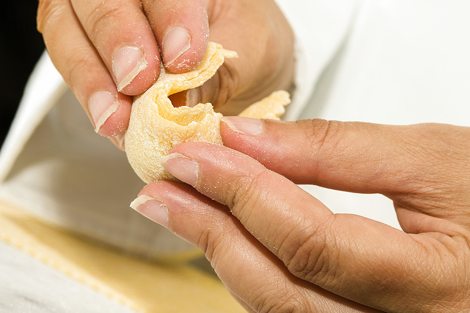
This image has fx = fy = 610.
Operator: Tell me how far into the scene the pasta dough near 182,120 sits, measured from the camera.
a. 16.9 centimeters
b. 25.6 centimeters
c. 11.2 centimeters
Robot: a
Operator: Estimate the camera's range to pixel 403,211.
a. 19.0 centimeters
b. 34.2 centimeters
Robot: a
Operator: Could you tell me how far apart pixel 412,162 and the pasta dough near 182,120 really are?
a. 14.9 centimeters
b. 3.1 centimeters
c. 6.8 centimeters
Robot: c
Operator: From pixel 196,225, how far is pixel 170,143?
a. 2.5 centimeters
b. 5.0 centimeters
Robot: a
